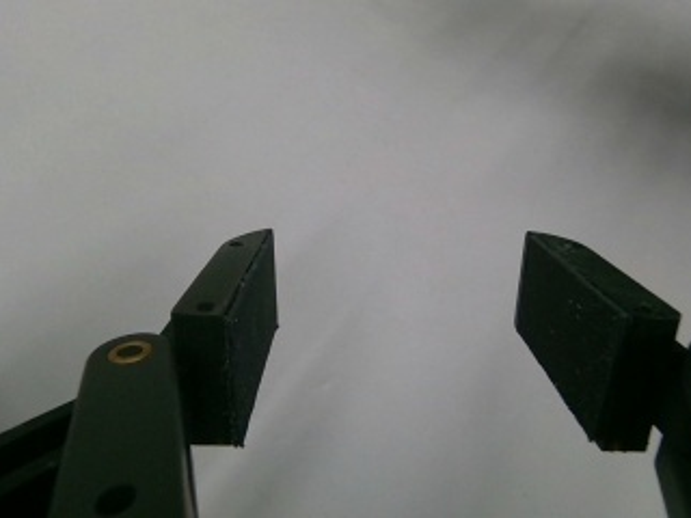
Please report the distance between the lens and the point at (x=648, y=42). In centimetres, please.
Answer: 31.3 centimetres
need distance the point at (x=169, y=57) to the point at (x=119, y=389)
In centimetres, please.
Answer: 20.0 centimetres
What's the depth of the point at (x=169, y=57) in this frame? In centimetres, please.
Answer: 22.1 centimetres
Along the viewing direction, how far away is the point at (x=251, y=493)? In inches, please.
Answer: 5.6 inches
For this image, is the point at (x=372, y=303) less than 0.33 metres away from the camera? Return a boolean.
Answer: true
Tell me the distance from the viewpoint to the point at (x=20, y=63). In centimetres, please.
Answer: 20.3 centimetres
